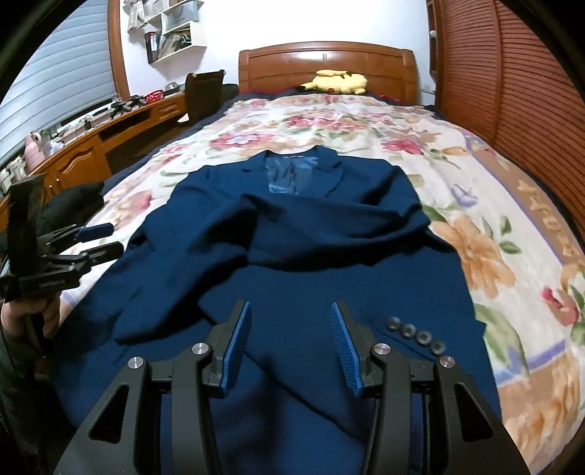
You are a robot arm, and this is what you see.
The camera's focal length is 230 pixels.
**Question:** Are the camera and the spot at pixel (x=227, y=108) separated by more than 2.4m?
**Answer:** No.

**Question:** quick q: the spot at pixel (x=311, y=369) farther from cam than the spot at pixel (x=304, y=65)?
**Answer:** No.

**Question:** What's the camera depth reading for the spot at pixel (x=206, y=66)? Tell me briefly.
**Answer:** Roughly 1.49m.

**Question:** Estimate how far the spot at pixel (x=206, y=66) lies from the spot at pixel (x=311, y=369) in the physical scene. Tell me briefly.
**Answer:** ~2.27m

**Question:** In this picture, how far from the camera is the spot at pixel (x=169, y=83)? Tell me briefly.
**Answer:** Close to 1.57m.

